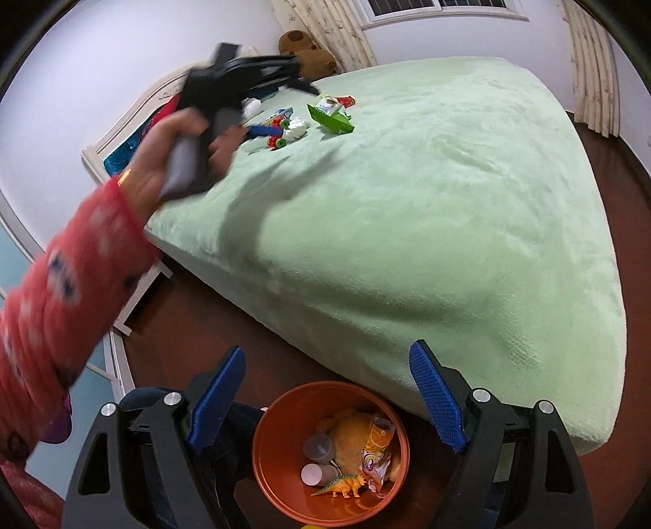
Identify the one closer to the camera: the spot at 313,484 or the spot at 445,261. The spot at 445,261 is in front.
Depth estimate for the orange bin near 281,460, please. The depth is 37 centimeters.
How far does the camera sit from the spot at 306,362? Roughly 72 centimeters.
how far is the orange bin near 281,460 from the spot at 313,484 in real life That's roughly 8 centimeters.
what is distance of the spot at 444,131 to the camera Depth: 22 centimeters.
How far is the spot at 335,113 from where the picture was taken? It's roughly 32 centimeters from the lens.
